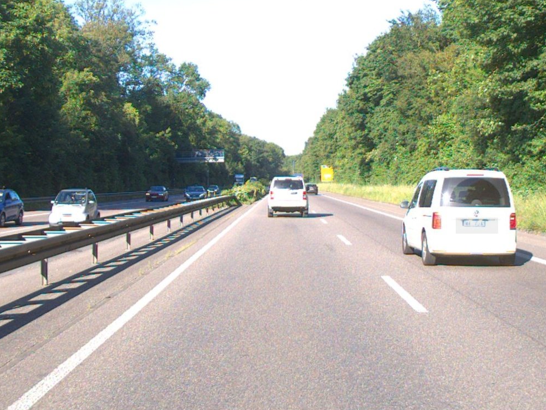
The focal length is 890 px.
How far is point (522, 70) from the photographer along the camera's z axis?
37.3 meters

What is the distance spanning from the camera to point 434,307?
11.4m

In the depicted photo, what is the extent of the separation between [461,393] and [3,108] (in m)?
56.9

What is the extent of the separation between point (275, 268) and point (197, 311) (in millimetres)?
5652

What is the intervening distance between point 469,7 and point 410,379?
1302 inches

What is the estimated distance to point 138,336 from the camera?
9101mm

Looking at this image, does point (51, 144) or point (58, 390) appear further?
point (51, 144)

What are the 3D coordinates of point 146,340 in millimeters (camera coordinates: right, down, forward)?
(-1247, 1268, 8861)

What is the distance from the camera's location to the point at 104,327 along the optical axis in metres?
9.75

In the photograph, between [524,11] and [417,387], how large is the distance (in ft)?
100

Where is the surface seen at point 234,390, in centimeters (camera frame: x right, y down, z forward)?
(-29, 134, 679)

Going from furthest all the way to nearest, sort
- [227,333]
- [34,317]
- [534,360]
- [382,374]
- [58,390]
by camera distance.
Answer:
[34,317] > [227,333] > [534,360] > [382,374] > [58,390]

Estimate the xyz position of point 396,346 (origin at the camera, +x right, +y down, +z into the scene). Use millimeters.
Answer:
(1187, 1294, 8529)

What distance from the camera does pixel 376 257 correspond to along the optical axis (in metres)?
18.8

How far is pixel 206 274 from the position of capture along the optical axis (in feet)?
49.9

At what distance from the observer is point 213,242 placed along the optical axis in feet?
75.9

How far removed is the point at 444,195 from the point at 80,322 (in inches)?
310

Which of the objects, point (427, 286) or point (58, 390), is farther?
point (427, 286)

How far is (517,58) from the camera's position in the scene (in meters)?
37.7

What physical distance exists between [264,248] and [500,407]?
1516 centimetres

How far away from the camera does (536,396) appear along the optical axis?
6.53 meters

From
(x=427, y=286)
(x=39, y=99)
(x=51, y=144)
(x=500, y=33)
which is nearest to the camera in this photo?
(x=427, y=286)

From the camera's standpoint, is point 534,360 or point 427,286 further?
point 427,286
